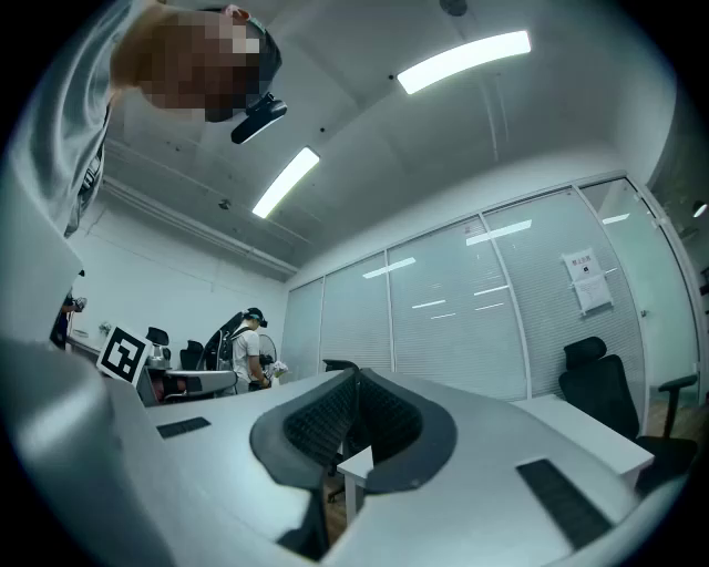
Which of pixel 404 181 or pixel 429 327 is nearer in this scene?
pixel 429 327

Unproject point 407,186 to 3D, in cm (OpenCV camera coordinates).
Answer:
(80.1, -149.2, 233.8)

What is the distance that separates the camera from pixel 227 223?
9.663ft

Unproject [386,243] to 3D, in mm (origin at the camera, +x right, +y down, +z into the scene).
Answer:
(415, -536, 2230)

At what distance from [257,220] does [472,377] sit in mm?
4230

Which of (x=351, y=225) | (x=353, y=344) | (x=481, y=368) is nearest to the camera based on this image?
(x=481, y=368)

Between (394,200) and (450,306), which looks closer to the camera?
(450,306)

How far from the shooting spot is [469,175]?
172.1cm

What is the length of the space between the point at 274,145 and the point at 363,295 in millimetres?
2703

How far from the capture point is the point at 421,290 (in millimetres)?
1679

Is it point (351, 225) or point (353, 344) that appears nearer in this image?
point (353, 344)

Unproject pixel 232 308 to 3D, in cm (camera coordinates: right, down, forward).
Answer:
(-227.4, 48.2, 265.6)

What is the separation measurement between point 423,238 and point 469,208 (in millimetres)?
647

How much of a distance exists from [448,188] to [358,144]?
1475 millimetres

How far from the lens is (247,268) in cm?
313.1

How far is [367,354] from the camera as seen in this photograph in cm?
180.3

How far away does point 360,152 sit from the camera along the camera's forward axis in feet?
7.304

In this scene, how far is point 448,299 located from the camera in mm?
1477

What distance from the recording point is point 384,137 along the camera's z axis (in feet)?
6.594

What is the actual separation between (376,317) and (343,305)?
22.29 inches

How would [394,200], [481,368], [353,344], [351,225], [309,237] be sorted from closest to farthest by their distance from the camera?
1. [481,368]
2. [353,344]
3. [394,200]
4. [351,225]
5. [309,237]

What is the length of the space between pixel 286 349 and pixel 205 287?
1.886m

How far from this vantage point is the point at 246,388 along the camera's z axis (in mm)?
1218
